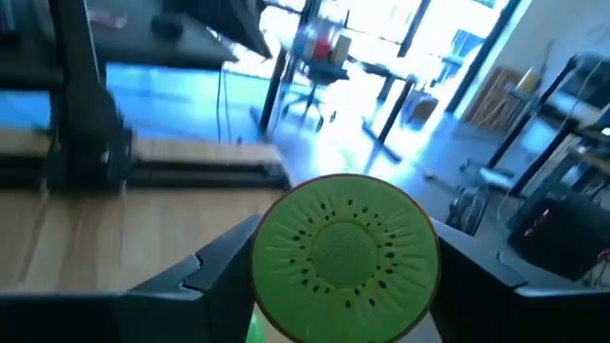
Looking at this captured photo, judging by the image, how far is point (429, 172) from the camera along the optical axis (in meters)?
3.216

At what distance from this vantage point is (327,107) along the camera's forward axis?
12.117ft

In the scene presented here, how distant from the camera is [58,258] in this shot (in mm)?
411

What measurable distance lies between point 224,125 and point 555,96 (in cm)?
300.1

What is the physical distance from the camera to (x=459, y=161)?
149.13 inches

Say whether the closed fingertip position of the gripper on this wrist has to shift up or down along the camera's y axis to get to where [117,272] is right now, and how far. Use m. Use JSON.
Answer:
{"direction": "down", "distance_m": 0.121}

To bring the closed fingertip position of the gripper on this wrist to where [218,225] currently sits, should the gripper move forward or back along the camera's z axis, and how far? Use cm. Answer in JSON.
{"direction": "forward", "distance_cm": 44.3}

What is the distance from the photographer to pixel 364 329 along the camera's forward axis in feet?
0.242

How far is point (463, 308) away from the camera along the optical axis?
0.239 feet

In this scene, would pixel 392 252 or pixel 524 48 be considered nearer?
pixel 392 252

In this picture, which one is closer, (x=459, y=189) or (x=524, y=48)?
(x=459, y=189)

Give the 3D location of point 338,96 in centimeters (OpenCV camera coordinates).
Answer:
(37.6, -100.7, 416.1)

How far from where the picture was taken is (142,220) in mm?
508

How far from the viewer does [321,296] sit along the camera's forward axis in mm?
76

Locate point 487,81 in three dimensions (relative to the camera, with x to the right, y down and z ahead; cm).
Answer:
(295.1, -150.5, 512.2)

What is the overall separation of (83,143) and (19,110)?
1.752m

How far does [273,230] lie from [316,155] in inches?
105.34

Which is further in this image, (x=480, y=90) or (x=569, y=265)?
(x=480, y=90)

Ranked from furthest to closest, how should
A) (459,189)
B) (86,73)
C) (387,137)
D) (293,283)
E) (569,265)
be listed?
(387,137)
(459,189)
(569,265)
(86,73)
(293,283)

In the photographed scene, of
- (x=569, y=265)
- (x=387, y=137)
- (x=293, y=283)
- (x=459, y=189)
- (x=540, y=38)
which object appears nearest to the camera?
(x=293, y=283)

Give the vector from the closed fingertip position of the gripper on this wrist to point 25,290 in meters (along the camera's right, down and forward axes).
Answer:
(-0.354, 0.124, 0.259)

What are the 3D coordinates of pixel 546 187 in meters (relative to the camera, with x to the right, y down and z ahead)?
(1.963, 0.131, 2.547)

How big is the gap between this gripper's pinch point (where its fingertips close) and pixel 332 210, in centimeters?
2.9

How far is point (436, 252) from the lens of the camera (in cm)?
7.8

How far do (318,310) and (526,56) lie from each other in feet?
20.140

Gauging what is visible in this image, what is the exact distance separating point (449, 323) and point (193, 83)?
3.463 metres

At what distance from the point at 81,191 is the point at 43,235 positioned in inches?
3.97
